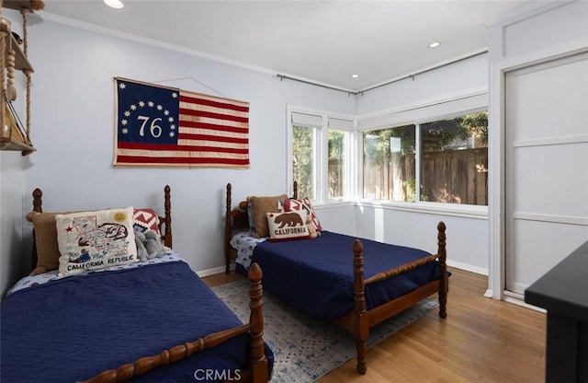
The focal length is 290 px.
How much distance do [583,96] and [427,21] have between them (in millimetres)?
1385

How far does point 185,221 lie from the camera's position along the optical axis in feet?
10.6

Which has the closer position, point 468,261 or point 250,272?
point 250,272

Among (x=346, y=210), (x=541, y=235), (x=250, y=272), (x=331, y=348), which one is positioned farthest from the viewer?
(x=346, y=210)

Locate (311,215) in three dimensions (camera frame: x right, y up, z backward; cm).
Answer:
(21, -29, -338)

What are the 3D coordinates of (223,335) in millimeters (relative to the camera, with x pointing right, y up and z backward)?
(-290, -593, -1184)

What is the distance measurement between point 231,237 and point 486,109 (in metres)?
3.28

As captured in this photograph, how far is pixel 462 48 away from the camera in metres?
3.17

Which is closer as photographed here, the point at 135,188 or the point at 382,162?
the point at 135,188

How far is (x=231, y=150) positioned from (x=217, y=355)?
8.67ft

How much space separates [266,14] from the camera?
248 cm

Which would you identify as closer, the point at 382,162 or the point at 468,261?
the point at 468,261

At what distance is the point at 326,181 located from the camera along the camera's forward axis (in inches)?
174

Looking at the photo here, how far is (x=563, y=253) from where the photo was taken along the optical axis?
242cm

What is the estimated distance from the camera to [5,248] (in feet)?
6.33

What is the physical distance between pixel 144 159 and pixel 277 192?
1.66m

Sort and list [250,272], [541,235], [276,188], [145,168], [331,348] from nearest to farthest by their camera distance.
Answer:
[250,272] < [331,348] < [541,235] < [145,168] < [276,188]

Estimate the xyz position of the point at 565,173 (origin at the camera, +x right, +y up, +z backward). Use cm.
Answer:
(226, 15, -239)

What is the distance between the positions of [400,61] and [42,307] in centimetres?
393

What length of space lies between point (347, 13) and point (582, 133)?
214 centimetres

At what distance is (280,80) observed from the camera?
389 cm

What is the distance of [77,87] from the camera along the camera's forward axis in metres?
2.62

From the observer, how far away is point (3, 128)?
1163 millimetres
